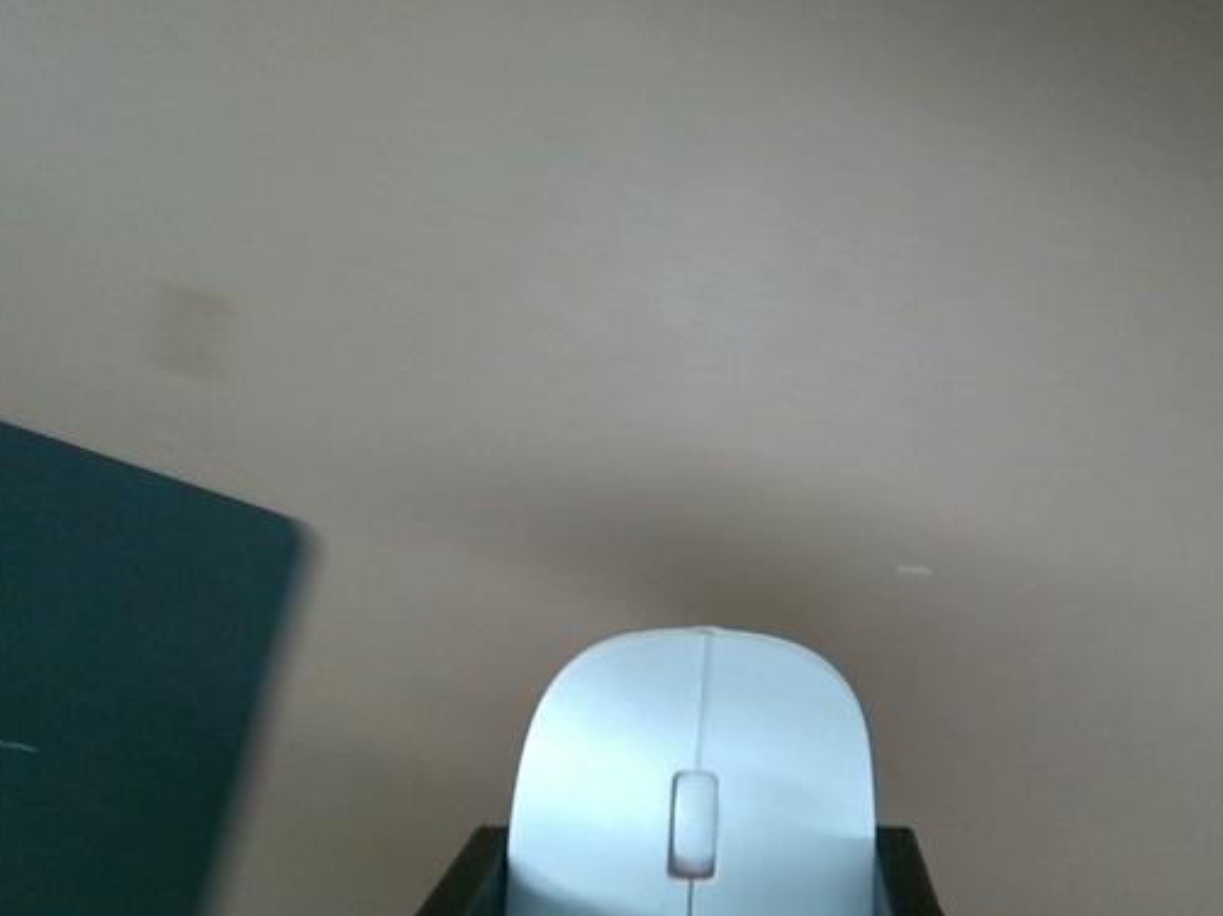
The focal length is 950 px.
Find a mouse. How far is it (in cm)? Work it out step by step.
Location: (690, 873)
Endpoints: (507, 859), (873, 859)
Size in pixels = 873 - 507 = 366 px
Real size ≈ 5.5 cm
Distance = focal length * real size / size in pixels = 950 * 5.5 / 366 = 14.3 cm
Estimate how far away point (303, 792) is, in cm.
34.8
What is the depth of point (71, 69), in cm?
31.9
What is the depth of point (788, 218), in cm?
32.0
